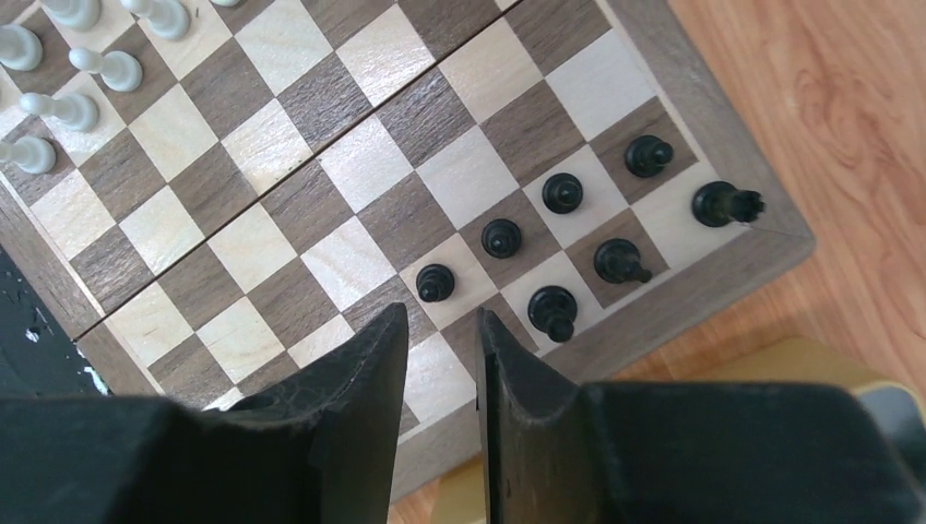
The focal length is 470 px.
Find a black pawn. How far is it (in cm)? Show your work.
Location: (550, 306)
Endpoints: (529, 314), (576, 314)
Size in the image = 576 - 529 = 47 px
Physical size ≈ 1.8 cm
Depth = focal length * physical size / size in the image = 470 * 1.8 / 47 = 18.0 cm
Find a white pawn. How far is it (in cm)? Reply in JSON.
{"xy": [117, 66], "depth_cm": 18.8}
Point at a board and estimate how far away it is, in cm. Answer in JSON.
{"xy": [577, 75], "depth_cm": 17.8}
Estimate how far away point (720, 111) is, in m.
0.175
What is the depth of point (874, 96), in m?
0.191
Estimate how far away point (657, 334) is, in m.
0.189
